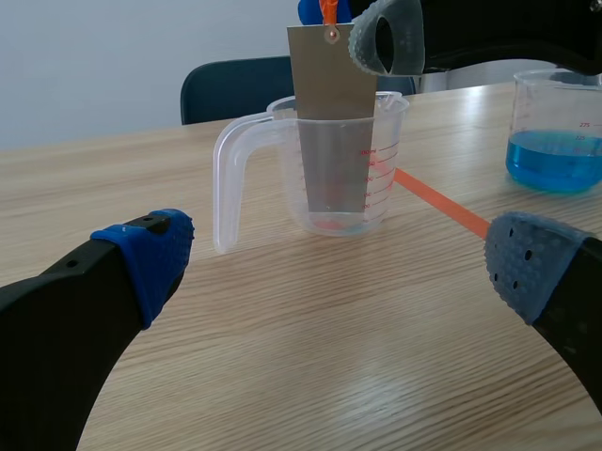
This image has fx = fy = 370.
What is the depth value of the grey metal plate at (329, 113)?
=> about 21.4cm
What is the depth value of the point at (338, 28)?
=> about 18.9cm
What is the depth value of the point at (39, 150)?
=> about 49.6cm
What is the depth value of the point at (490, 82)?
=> about 225.2cm
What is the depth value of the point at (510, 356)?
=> about 16.9cm
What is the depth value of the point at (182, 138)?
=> about 51.0cm
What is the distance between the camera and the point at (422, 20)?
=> about 12.4cm
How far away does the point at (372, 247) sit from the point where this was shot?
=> about 25.3cm
